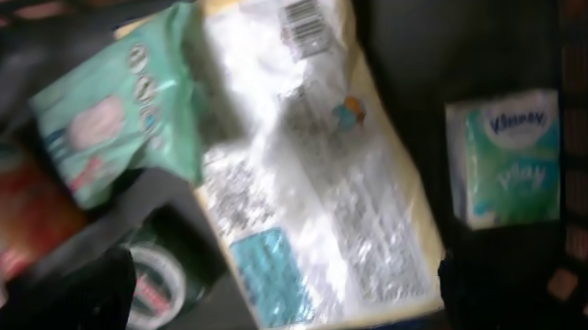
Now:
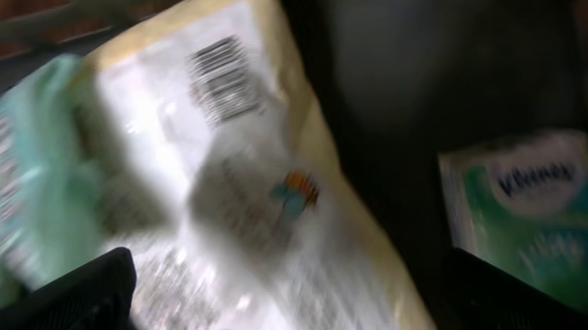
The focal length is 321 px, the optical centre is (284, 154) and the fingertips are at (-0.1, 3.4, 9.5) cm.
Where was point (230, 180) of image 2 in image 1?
[303, 100]
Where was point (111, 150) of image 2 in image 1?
[210, 76]
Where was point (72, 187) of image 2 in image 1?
[193, 98]
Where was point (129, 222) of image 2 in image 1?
[214, 134]
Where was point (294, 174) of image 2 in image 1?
[349, 99]
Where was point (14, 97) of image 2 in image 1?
[148, 30]
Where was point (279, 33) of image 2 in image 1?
out of view
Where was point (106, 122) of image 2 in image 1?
[208, 55]
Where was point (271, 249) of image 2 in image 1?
[325, 156]
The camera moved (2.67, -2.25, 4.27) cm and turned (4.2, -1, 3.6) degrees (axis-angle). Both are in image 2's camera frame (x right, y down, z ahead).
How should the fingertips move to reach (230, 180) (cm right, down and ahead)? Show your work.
Same point in image 1: (303, 100)
Lens distortion: small
Corrected for the turn = (303, 100) rotated by (-4.2, 1, -3.6) degrees = (306, 123)
Disparity in x = 306 − 230 = 76 px
Pixels from centre = 306 − 284 = 22 px
Depth = (focal length × move right − pixels from centre × move ahead) ÷ disparity = (321 × 2.67 − 22 × 4.27) ÷ 76 = (857.07 − 93.94) ÷ 76 = 763.13 ÷ 76 = 10.0 cm
Right of the camera = (x − centre x) × depth ÷ focal length = (230 − 284) × 10.0 ÷ 321 = -1.7 cm
Down from the camera = (y − centre y) × depth ÷ focal length = (180 − 154) × 10.0 ÷ 321 = 0.8 cm
From the fingertips = (right, down, depth) − fingertips = (-1.7, 0.8, 10.0) − (-0.1, 3.4, 9.5) = (-1.6, -2.6, 0.5) cm
If I closed now, would that point be between the fingertips? no
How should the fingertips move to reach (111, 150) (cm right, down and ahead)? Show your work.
Same point in image 1: (210, 76)
Lens distortion: small
Corrected for the turn = (210, 76) rotated by (-4.2, 1, -3.6) degrees = (213, 105)
Disparity in x = 213 − 111 = 102 px
Pixels from centre = 213 − 284 = -71 px
Depth = (focal length × move right − pixels from centre × move ahead) ÷ disparity = (321 × 2.67 − (-71) × 4.27) ÷ 102 = (857.07 − (-303.17)) ÷ 102 = 1160.24 ÷ 102 = 11.4 cm
Right of the camera = (x − centre x) × depth ÷ focal length = (111 − 284) × 11.4 ÷ 321 = -6.1 cm
Down from the camera = (y − centre y) × depth ÷ focal length = (150 − 154) × 11.4 ÷ 321 = -0.1 cm
From the fingertips = (right, down, depth) − fingertips = (-6.1, -0.1, 11.4) − (-0.1, 3.4, 9.5) = (-6.0, -3.5, 1.9) cm
If I closed now, would that point be between the fingertips? no
